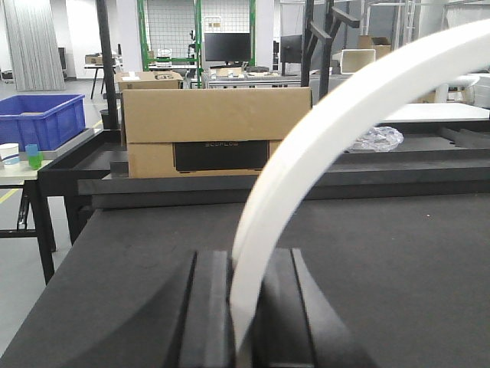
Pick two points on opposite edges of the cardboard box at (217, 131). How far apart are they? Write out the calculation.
Real size: about 21.7 cm
Endpoints: (217, 89), (218, 174)
Apparent size = sqrt((218 - 217)^2 + (174 - 89)^2) = 85 px
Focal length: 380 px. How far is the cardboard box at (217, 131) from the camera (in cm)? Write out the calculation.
Depth = focal length * real size / apparent size = 380 * 21.7 / 85 = 97.0 cm
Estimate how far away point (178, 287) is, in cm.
8.6
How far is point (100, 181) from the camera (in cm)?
92.9
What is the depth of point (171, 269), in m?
0.690
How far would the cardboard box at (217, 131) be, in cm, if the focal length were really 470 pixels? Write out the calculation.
Depth = focal length * real size / apparent size = 470 * 21.7 / 85 = 120.0 cm
